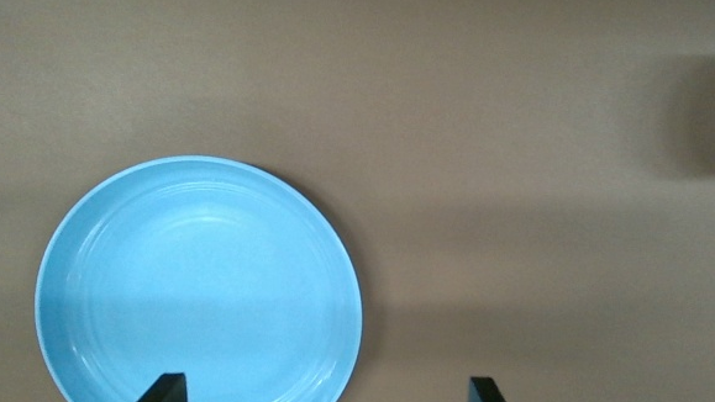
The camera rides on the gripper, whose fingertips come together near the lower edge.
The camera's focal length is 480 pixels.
To line the gripper up with the blue plate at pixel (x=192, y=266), it needs to move 9.8 cm left.
Depth-wise, along the approach, the blue plate lies in front of the fingers by 14.6 cm.
In the wrist camera image, the vertical offset of the blue plate from the gripper's pointing line is 0.9 cm up.
